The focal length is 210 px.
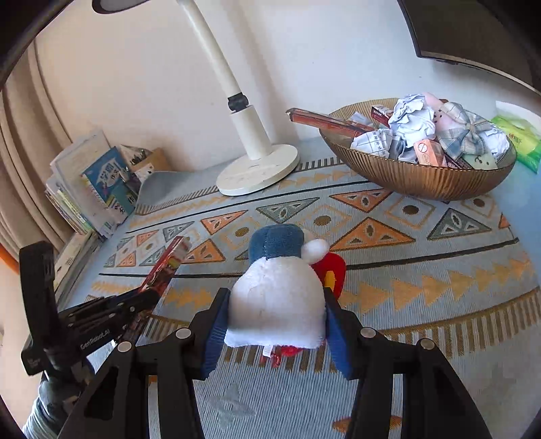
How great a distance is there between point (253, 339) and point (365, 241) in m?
0.13

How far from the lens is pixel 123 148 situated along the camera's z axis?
0.47 m

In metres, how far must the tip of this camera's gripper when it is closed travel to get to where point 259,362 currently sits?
0.06

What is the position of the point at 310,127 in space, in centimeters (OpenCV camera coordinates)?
(7.5, -22.5, 37.1)

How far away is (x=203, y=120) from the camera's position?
1.296 feet

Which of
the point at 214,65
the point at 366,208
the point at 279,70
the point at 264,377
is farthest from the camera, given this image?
the point at 279,70

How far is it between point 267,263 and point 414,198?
0.616 ft

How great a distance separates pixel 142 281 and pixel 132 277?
41 millimetres

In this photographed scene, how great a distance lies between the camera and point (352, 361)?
6.3cm

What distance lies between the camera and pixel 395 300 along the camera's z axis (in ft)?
0.43

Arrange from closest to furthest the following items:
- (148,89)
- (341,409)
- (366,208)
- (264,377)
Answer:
(341,409) < (264,377) < (366,208) < (148,89)

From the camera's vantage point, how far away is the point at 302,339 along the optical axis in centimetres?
9.4

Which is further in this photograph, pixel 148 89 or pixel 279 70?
pixel 148 89

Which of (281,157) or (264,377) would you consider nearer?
(264,377)

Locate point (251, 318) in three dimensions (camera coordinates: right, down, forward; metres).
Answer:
(-0.011, 0.040, 0.100)

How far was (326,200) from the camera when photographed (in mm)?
240

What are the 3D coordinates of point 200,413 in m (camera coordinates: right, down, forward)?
(-0.057, 0.137, 0.115)

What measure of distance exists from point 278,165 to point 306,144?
0.362ft

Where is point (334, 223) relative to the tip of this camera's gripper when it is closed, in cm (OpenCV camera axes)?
(6.2, -5.4, 8.0)

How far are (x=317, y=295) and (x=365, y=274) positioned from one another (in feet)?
0.25

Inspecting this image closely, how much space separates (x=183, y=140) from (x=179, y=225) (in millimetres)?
254

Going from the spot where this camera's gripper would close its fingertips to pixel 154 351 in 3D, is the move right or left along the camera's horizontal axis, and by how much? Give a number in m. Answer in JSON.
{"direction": "left", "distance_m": 0.050}

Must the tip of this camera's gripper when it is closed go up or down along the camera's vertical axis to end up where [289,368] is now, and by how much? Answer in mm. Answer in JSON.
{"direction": "down", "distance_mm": 54}

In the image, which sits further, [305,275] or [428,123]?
[428,123]

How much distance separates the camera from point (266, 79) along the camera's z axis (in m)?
0.31

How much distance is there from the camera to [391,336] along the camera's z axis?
0.12m

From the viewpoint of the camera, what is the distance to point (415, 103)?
14.5cm
